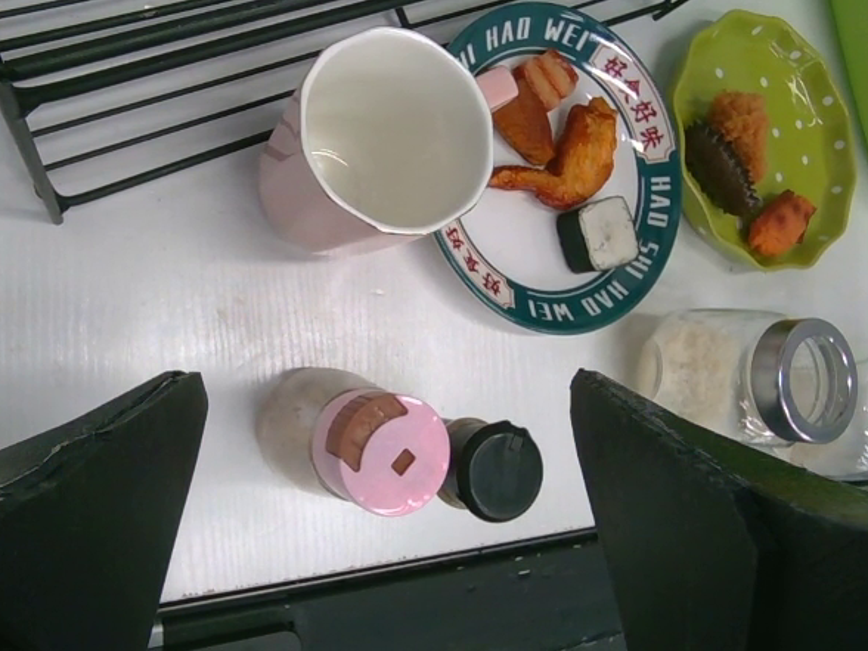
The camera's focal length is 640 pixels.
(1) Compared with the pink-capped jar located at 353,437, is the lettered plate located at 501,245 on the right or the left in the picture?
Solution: Right.
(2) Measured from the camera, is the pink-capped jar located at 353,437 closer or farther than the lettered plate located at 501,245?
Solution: Closer.
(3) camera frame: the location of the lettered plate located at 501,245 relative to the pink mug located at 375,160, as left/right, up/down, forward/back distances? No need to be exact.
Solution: Right by 74 mm, down by 37 mm, forward by 65 mm.
